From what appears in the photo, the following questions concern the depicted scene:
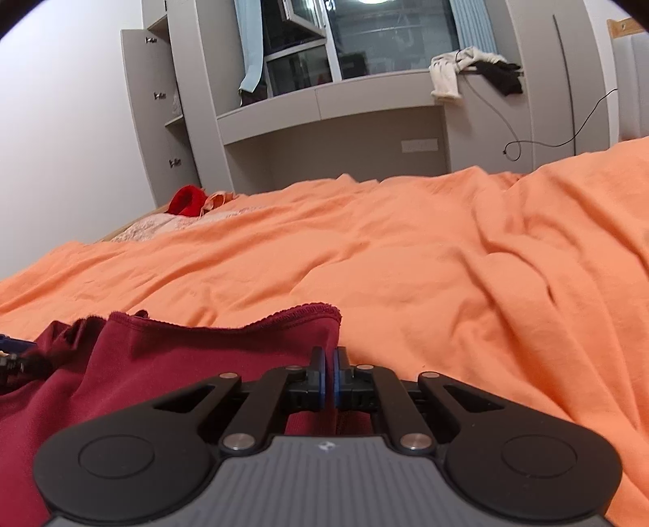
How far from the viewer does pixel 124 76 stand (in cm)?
135.4

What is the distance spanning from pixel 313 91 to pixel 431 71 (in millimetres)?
649

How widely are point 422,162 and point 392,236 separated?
6.003 ft

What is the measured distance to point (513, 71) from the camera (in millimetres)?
1003

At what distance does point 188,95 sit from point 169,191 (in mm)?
735

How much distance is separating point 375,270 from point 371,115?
196.1cm

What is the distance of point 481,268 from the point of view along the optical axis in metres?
0.191

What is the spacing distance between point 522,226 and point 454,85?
4.212 feet

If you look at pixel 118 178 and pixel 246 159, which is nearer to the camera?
pixel 118 178

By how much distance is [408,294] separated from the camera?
0.227 m

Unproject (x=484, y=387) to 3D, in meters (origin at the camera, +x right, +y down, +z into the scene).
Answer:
(0.083, 0.056, 0.137)

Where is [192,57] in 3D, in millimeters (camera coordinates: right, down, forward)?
(-913, -1505, 1433)

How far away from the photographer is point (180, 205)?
48.45 inches

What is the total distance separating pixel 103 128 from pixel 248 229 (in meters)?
1.816

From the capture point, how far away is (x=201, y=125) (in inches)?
66.42

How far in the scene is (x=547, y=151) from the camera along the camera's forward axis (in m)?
1.143

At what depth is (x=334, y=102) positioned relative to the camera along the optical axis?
1424 mm

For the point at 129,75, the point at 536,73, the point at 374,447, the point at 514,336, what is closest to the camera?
the point at 374,447

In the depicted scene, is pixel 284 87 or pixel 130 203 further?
pixel 284 87

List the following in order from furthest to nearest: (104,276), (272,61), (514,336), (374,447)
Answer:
1. (272,61)
2. (104,276)
3. (514,336)
4. (374,447)

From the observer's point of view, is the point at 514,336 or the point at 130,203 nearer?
the point at 514,336

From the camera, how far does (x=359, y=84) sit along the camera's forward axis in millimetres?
1331

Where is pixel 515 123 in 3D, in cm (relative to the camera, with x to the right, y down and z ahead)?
(95.3, -80.5, 114.6)
